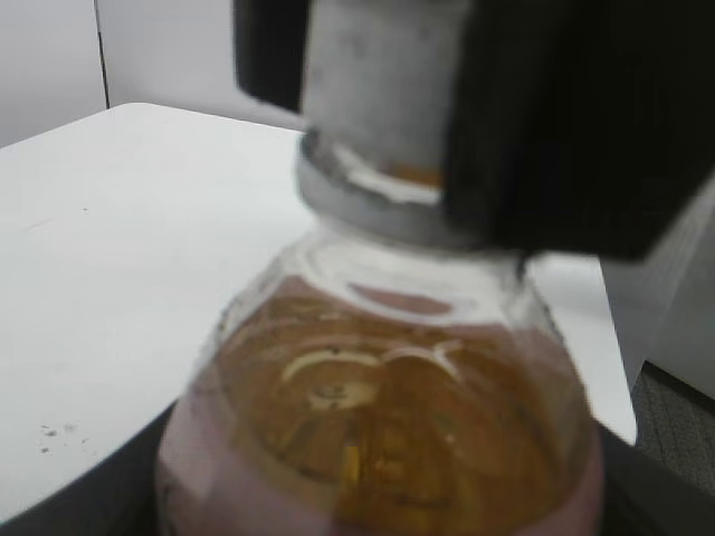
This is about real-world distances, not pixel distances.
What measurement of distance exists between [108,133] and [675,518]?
2.116ft

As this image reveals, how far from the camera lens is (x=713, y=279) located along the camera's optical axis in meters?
1.10

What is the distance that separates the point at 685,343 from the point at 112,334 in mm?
1247

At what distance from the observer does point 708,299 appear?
113.3 centimetres

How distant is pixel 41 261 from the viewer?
14.53 inches

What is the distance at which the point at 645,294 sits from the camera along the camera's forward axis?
0.65 meters

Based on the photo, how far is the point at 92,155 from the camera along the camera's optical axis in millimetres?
545

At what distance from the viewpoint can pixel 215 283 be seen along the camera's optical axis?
36.9 centimetres

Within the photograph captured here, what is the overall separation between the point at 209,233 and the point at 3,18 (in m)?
0.39

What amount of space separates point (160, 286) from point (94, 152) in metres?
0.27

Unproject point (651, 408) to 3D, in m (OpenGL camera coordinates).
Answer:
(0.669, -0.360, -1.261)

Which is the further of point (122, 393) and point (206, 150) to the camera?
point (206, 150)

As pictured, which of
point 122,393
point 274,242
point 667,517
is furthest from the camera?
point 274,242

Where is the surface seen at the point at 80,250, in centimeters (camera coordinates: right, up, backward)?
(-19.3, -0.1, -38.8)

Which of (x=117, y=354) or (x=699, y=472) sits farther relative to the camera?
(x=699, y=472)

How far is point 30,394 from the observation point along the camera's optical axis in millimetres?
261

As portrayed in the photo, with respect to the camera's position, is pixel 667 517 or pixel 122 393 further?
pixel 122 393

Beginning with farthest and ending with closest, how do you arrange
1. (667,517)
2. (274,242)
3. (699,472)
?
(699,472), (274,242), (667,517)

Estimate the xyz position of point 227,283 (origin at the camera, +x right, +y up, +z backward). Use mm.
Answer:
(-88, -22, -371)

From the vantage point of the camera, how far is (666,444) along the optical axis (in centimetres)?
116.6

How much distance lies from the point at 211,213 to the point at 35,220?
0.13 m

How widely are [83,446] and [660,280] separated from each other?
2.016ft

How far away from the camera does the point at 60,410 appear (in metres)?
0.26
